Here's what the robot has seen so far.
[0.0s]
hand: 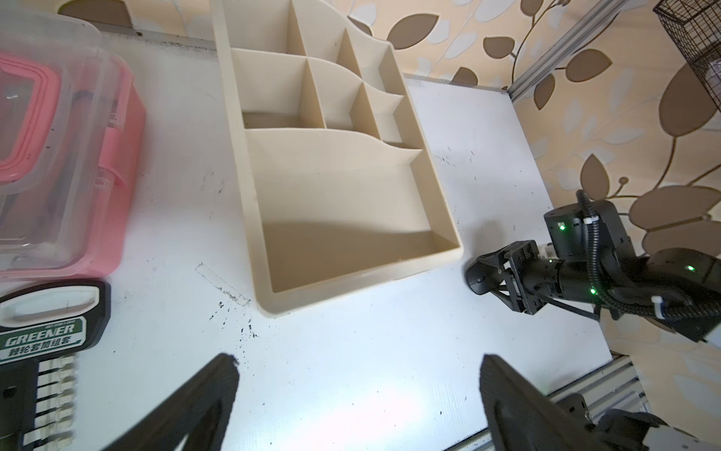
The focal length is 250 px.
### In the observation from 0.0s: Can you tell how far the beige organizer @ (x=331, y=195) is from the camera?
Approximately 19.6 centimeters.

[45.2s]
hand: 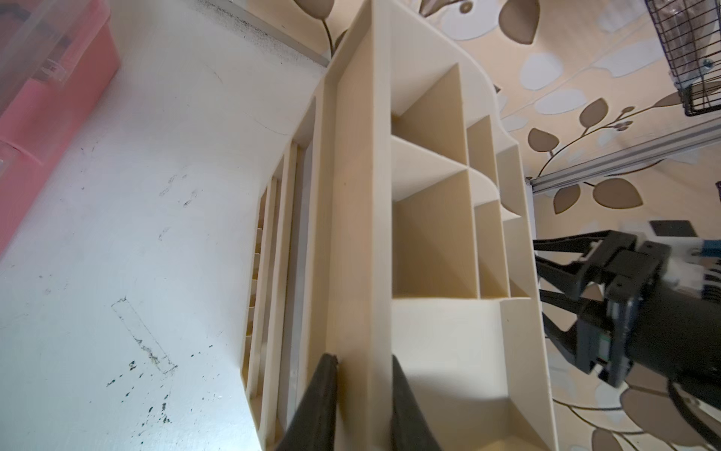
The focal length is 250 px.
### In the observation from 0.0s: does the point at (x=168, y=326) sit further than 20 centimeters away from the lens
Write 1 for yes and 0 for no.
1

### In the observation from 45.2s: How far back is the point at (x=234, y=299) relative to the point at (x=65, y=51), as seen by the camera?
The point at (x=234, y=299) is farther by 9.6 centimeters.

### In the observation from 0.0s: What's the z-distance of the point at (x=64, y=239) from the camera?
24.0 centimeters from the camera.

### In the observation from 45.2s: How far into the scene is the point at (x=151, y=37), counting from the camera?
I'd say 30.6 centimeters.

